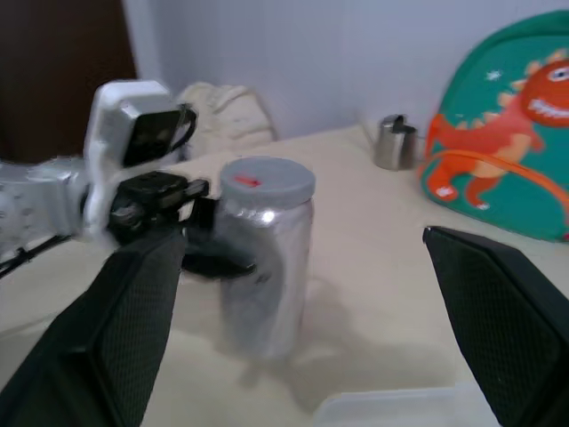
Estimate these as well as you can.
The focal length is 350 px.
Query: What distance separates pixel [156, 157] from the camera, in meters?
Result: approximately 0.241 meters
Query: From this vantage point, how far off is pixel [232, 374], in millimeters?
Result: approximately 286 millimeters
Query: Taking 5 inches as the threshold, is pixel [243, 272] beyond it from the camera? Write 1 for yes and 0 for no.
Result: 1
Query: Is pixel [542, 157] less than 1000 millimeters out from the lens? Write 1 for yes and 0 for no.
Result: 1
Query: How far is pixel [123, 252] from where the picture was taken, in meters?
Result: approximately 0.077 meters
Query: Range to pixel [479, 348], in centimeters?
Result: approximately 7.6 centimeters
